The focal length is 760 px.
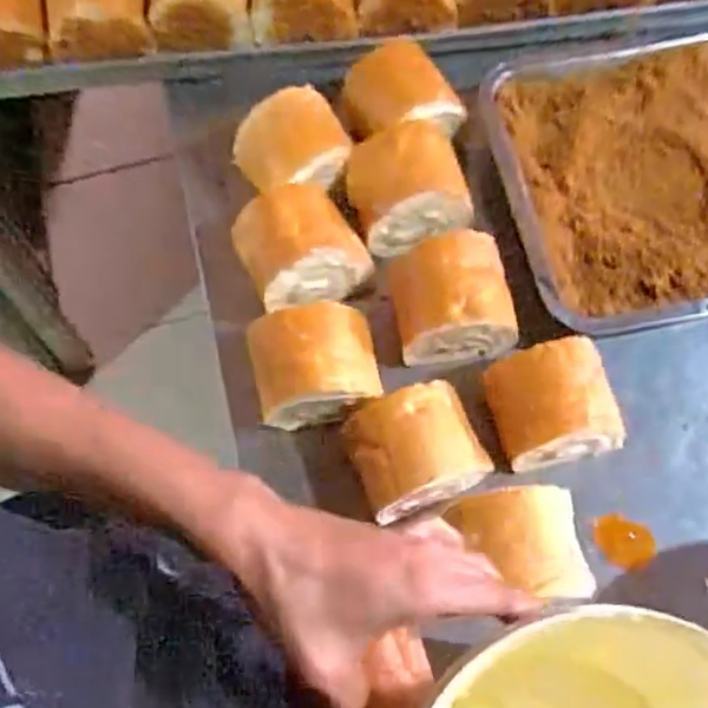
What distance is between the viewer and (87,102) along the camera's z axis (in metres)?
1.814

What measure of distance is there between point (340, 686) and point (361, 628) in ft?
0.102

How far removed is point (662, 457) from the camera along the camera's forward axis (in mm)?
561

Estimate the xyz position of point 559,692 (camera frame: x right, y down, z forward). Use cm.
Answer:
(13.8, 22.7, 47.2)

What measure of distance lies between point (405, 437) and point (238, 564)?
0.194m

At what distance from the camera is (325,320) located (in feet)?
1.787

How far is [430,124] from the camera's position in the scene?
24.61 inches

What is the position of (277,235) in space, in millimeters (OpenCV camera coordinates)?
(-54, -83, 591)

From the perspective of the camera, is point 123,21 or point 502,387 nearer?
point 502,387

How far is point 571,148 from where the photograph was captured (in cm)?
64.8

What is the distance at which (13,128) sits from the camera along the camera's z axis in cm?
113.5

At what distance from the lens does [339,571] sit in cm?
33.3

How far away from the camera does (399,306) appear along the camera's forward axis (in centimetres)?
55.7

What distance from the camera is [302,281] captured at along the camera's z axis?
0.587 m

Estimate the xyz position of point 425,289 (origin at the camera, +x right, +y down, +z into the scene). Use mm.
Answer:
(52, -42, 549)

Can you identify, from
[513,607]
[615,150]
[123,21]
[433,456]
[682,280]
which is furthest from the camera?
[123,21]

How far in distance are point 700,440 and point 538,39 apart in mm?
394

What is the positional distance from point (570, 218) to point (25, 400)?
0.437 metres

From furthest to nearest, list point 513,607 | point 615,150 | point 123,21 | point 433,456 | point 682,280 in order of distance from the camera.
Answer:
point 123,21
point 615,150
point 682,280
point 433,456
point 513,607

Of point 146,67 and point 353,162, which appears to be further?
point 146,67

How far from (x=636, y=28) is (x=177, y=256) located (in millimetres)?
1161

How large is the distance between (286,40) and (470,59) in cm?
16.7

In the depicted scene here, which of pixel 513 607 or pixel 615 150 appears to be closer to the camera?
pixel 513 607
